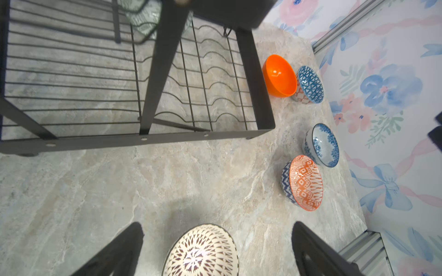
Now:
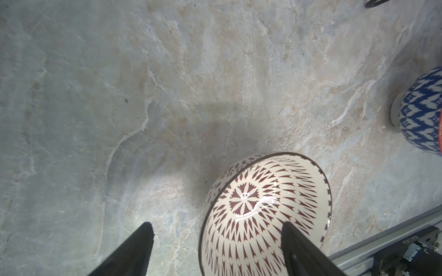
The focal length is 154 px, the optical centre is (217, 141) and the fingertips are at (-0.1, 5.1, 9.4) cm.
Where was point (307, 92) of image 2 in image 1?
[225, 184]
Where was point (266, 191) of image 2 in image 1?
[206, 250]
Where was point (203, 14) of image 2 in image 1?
[164, 160]
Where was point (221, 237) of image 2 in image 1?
out of view
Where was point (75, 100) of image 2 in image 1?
[95, 212]
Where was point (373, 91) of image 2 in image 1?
[265, 176]
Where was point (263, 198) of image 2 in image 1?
[205, 256]
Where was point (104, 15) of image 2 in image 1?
[117, 170]
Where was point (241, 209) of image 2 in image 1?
[192, 267]
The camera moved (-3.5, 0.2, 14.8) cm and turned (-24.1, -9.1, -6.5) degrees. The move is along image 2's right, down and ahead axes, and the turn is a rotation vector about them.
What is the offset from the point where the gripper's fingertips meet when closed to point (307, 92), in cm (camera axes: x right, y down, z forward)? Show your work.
Same point in image 1: (225, 184)
Lens distortion: small
With the camera's turn undone = (225, 184) rotated by (24.1, 9.1, 6.5) degrees = (248, 120)
Shift in x = 248 − 307 = -59 px
Pixels from centre = 248 − 217 = 31 px
Depth = (focal length × move right − pixels from centre × move ahead) ÷ shift = (154 × (-3.5) − 31 × 14.8) ÷ (-59) = (-539 − 458.8) ÷ (-59) = -997.8 ÷ (-59) = 16.9 cm
Right of the camera ≈ 9.9 cm
Down from the camera ≈ -5.1 cm
From the fingertips = (right, down, depth) − fingertips = (9.9, -5.1, 16.9) − (-0.1, 5.1, 9.4) = (10.0, -10.2, 7.5) cm
If I closed now, would that point be between the fingertips? no
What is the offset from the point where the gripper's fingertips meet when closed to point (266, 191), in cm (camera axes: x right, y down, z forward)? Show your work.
Same point in image 1: (206, 250)
Lens distortion: small
With the camera's turn undone = (206, 250) rotated by (24.1, 9.1, 6.5) degrees = (224, 171)
Shift in x = 224 − 266 = -42 px
Pixels from centre = 224 − 217 = 7 px
Depth = (focal length × move right − pixels from centre × move ahead) ÷ shift = (154 × (-3.5) − 7 × 14.8) ÷ (-42) = (-539 − 103.6) ÷ (-42) = -642.6 ÷ (-42) = 15.3 cm
Right of the camera ≈ 4.8 cm
Down from the camera ≈ 4.6 cm
From the fingertips = (right, down, depth) − fingertips = (4.8, 4.6, 15.3) − (-0.1, 5.1, 9.4) = (4.9, -0.5, 5.9) cm
If I closed now, would that point be between the fingertips? no
